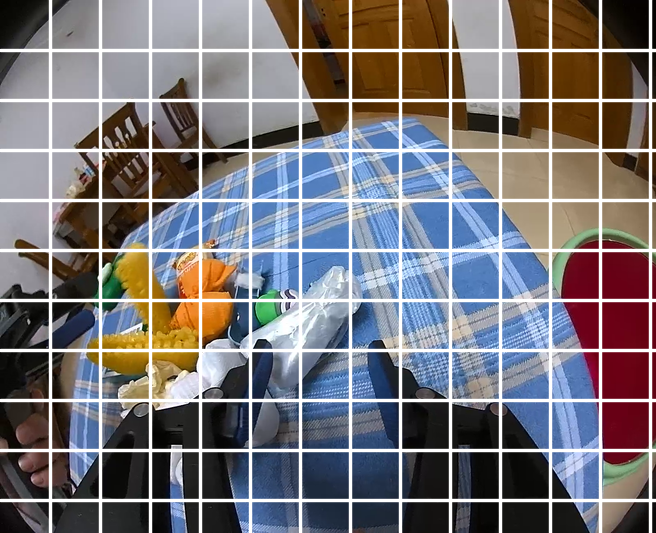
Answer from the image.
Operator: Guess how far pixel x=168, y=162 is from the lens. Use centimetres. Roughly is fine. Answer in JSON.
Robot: {"answer_cm": 118}
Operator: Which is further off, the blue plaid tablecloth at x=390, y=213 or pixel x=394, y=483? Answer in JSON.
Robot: {"answer": "blue plaid tablecloth at x=390, y=213"}
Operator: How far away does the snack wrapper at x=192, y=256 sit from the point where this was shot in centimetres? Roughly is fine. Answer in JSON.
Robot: {"answer_cm": 21}
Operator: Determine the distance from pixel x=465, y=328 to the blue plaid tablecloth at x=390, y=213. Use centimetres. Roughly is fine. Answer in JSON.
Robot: {"answer_cm": 11}
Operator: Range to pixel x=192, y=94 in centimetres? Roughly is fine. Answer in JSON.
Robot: {"answer_cm": 143}
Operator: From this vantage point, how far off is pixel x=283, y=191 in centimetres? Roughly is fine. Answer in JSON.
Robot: {"answer_cm": 26}
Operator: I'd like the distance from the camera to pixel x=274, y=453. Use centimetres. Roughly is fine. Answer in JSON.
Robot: {"answer_cm": 12}
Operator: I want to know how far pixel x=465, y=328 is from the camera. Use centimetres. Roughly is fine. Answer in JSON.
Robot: {"answer_cm": 12}
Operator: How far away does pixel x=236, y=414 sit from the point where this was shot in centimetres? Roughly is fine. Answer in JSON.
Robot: {"answer_cm": 7}
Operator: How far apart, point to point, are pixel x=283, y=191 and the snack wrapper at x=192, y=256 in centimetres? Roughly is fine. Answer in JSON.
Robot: {"answer_cm": 12}
